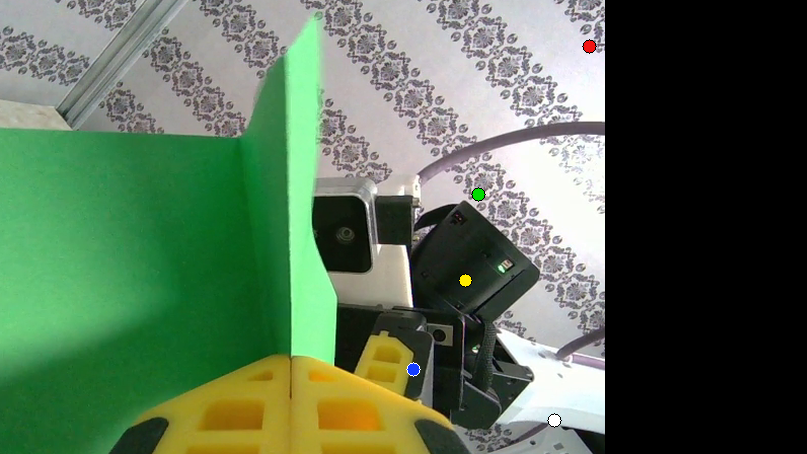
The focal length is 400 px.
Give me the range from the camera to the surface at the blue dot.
5.9 inches
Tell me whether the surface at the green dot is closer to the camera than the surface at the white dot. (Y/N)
N
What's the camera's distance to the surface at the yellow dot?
9.5 inches
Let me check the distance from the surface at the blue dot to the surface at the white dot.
10.4 inches
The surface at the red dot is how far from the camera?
24.2 inches
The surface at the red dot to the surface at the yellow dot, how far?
23.1 inches
